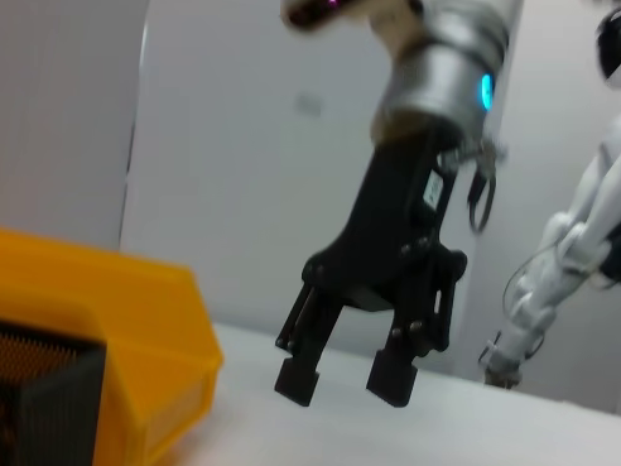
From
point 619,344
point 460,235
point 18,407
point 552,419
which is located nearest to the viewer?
point 18,407

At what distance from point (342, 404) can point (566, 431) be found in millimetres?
199

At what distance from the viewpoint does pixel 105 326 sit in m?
0.53

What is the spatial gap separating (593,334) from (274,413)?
2059mm

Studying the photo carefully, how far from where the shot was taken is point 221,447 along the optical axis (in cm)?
53.1

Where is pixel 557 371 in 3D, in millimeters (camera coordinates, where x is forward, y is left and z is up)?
(2487, -777, -440)

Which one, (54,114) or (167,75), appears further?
(167,75)

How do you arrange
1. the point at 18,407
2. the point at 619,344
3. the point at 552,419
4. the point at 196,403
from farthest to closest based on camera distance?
the point at 619,344 > the point at 552,419 > the point at 196,403 > the point at 18,407

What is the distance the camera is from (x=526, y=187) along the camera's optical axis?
246.4 centimetres

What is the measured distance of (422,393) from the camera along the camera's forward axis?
2.382ft

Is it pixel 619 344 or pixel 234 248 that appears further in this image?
pixel 619 344

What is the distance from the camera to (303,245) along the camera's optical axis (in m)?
0.85

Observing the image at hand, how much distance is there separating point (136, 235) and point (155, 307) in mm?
370

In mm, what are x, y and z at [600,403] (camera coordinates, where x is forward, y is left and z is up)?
(2471, -903, -534)

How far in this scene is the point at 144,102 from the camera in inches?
33.97

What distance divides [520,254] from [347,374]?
6.098 feet

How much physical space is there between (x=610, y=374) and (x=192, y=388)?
2239 mm

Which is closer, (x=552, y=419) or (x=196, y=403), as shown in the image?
(x=196, y=403)

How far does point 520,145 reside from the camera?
2.45m

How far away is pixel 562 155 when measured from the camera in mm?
2434

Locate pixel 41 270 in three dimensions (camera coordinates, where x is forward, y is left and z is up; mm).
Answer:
(540, 192, -27)

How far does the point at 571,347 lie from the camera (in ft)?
8.11

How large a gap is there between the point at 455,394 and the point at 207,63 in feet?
1.43
